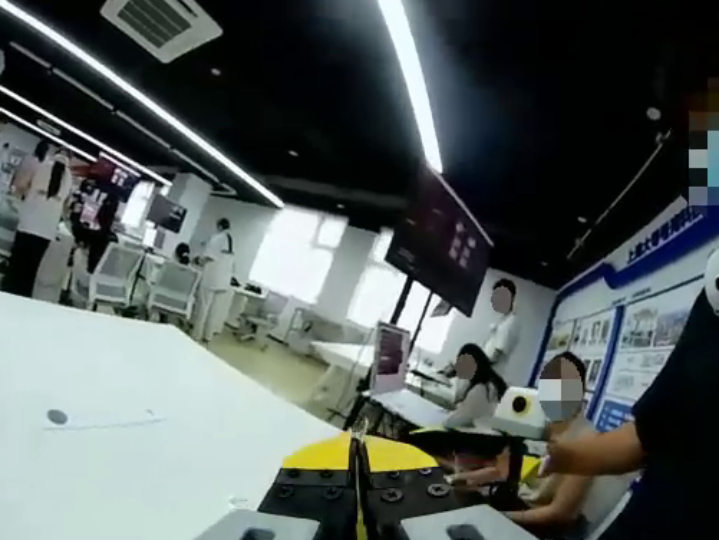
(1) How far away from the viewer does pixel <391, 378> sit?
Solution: 103.3 centimeters, roughly.
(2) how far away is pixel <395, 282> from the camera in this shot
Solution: The camera is 508.9 centimeters from pixel <395, 282>.
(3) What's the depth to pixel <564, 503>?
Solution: 55.1 centimeters or so.
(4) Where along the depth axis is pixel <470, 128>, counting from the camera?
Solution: 232.9 centimeters from the camera.
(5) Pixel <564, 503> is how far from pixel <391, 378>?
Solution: Roughly 76.9 centimeters in a straight line.
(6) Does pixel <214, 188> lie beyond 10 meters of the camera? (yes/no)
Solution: no
